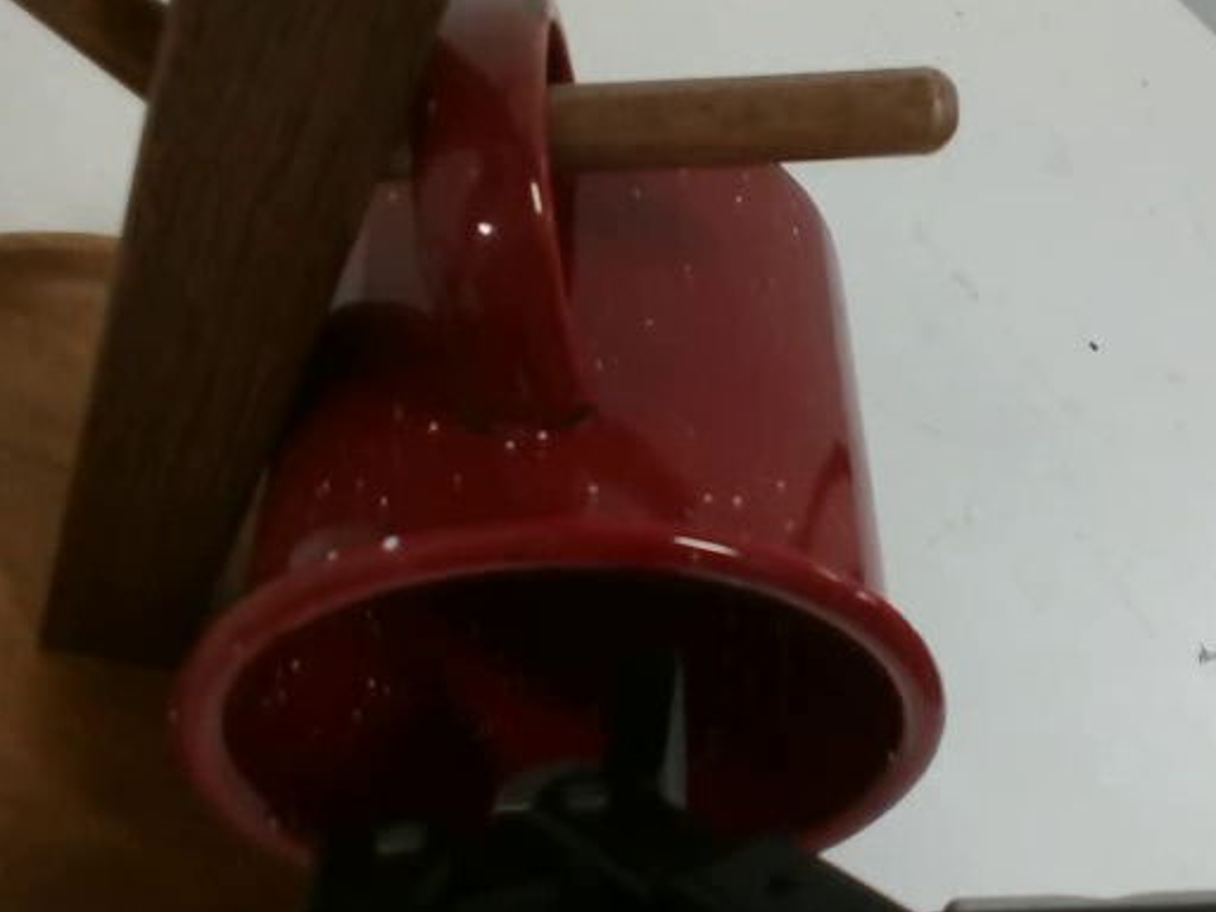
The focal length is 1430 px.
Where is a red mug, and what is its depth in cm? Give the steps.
Location: (568, 457)
Endpoints: (311, 383), (906, 623)
Size in pixels = sqrt((906 - 311)**2 + (623 - 383)**2) = 642 px
True size ~ 7.8 cm
Distance = focal length * true size / size in pixels = 1430 * 7.8 / 642 = 17.4 cm
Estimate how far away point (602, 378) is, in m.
0.168
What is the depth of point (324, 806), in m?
0.200
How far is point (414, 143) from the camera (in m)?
0.149
